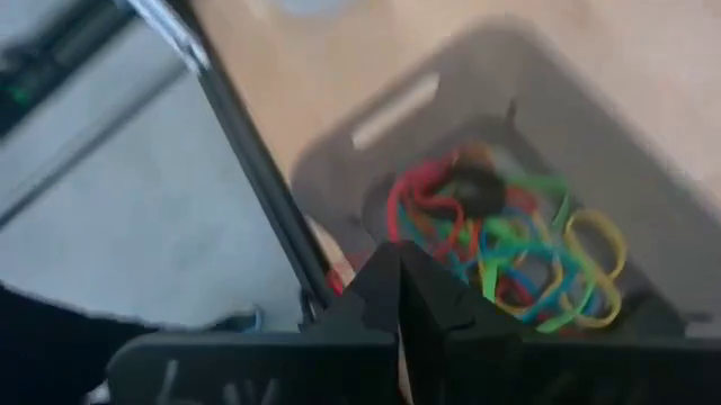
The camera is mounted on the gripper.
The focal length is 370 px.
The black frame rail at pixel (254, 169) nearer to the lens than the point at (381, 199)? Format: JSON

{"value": false}

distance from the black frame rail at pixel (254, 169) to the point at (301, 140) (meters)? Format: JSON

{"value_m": 0.046}

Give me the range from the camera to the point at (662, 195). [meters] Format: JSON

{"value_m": 0.204}

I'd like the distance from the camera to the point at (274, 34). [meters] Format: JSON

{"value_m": 0.312}

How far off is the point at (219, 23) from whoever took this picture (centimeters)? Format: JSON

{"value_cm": 33.5}

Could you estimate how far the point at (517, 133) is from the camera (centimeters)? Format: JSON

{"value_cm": 23.3}

